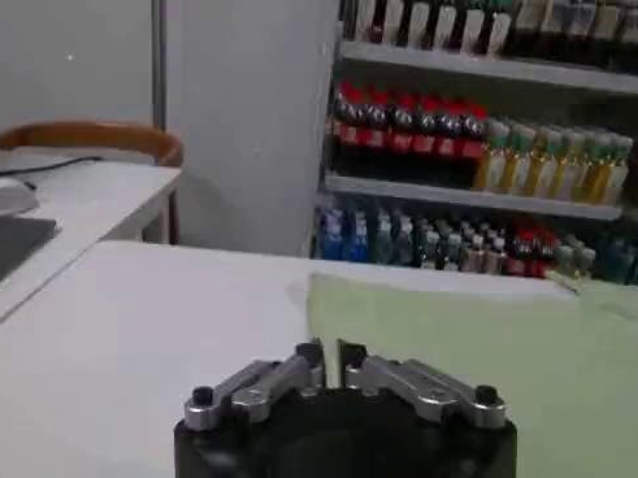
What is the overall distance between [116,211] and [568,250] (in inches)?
51.80

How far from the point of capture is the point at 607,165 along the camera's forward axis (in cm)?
128.4

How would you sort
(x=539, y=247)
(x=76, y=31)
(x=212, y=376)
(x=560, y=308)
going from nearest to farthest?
(x=212, y=376) < (x=560, y=308) < (x=539, y=247) < (x=76, y=31)

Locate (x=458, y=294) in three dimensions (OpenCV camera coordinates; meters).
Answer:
(0.158, 0.063, 0.493)

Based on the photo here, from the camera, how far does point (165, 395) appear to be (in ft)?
0.97

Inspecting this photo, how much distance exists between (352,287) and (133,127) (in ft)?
4.20

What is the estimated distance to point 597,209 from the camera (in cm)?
129.4

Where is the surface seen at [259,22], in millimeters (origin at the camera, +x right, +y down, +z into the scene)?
(-225, -810, 1604)

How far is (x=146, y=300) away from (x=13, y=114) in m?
1.78

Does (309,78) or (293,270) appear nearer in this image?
(293,270)

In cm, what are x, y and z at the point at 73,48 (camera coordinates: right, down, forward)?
(-94.8, -73.4, 162.0)

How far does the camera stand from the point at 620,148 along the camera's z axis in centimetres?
126.6

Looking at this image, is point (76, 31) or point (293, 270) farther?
point (76, 31)

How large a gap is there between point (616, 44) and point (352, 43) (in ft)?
2.38

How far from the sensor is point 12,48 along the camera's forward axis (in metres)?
1.61

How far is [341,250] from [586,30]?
2.930 ft

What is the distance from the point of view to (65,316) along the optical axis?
0.37m

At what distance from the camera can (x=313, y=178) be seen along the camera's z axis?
1.18m

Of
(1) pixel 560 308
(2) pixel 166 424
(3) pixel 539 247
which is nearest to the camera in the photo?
(2) pixel 166 424

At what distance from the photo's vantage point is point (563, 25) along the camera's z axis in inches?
45.81

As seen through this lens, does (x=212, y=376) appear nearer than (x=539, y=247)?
Yes

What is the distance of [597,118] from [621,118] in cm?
11.8

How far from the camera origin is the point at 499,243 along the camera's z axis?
1342 mm
